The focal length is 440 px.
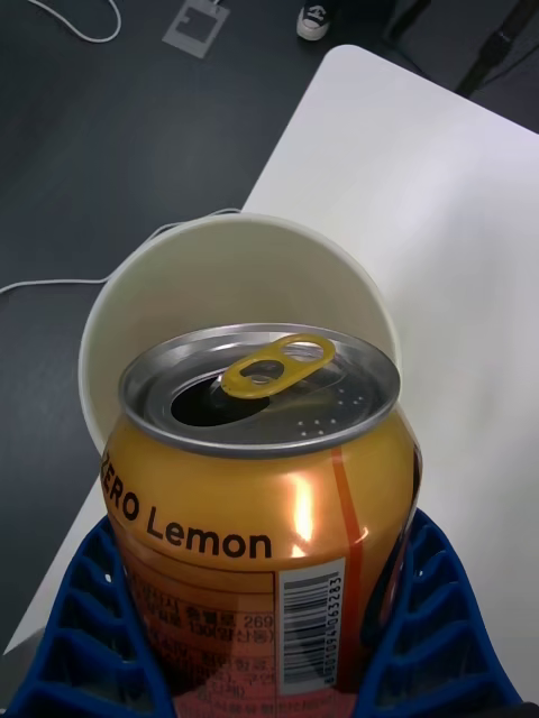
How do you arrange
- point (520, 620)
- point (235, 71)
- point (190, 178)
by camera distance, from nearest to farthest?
point (520, 620) < point (190, 178) < point (235, 71)

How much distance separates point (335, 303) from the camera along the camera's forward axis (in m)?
0.355

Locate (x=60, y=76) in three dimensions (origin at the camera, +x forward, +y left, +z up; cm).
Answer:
(146.1, 69.5, 95.3)

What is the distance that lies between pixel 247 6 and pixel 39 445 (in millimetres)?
1676

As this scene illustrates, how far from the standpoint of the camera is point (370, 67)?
634 mm

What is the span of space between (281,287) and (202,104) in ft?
4.531

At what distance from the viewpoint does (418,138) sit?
2.016 ft

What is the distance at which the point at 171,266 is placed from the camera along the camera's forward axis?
32.9 cm

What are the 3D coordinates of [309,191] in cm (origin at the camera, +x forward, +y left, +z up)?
(58.0, -5.4, 22.5)

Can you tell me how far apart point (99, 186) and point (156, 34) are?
63.1cm

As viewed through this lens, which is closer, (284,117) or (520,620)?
(520,620)

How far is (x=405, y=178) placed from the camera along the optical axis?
0.599 metres

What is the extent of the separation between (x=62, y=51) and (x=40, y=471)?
4.553 ft

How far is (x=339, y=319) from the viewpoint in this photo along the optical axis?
363mm

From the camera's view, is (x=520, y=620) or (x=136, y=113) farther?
(x=136, y=113)

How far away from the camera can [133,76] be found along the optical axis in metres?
1.487

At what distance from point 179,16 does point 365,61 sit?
4.269ft

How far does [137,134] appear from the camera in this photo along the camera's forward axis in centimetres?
144.3

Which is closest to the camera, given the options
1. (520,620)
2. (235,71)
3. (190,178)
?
(520,620)

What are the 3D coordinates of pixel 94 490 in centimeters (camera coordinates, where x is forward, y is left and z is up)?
(48.1, 18.9, -14.2)

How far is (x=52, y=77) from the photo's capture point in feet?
4.781

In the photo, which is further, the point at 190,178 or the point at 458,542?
the point at 190,178

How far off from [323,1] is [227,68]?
1.413 ft
